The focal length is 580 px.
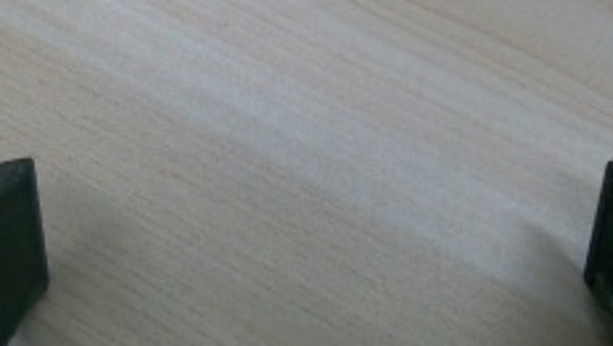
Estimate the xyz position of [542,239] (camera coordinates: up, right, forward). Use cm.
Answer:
(-1.2, 4.2, 10.6)

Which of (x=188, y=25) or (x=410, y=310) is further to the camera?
(x=188, y=25)

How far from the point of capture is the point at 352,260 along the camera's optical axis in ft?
0.333

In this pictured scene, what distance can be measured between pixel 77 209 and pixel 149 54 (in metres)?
0.036

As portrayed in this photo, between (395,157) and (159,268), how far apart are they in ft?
0.156

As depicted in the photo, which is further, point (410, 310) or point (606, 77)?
point (606, 77)

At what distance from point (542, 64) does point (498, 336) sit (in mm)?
57

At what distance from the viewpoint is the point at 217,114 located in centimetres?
11.1

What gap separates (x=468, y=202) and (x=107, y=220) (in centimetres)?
6.6

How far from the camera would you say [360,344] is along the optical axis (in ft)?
0.314

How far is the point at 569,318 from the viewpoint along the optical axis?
100 mm

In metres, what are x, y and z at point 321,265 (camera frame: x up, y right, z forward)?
(-0.016, 0.002, 0.101)

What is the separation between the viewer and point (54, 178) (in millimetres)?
103

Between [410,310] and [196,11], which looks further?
[196,11]

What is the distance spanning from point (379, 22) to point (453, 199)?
42 mm

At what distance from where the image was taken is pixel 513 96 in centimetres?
11.7

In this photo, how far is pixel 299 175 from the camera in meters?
0.107

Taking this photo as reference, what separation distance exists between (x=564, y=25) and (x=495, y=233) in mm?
52

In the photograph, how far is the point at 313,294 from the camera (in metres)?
0.099

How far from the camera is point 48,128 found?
0.353ft

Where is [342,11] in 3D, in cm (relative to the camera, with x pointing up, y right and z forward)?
(3.5, 0.8, 12.4)
